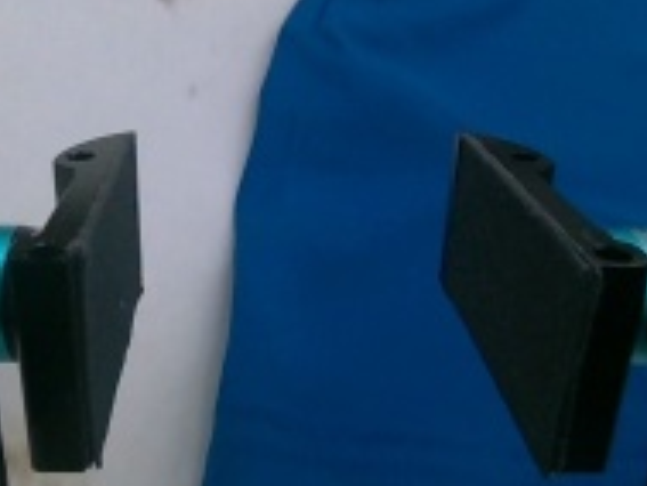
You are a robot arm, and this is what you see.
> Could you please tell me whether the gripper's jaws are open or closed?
The gripper's jaws are open, with a wide gap between them.
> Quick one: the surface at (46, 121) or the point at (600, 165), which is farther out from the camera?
the point at (600, 165)
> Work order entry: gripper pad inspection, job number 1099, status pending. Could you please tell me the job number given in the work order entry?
The job number in the work order entry is 1099.
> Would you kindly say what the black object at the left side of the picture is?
A gripper jaw
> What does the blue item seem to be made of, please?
Fabric
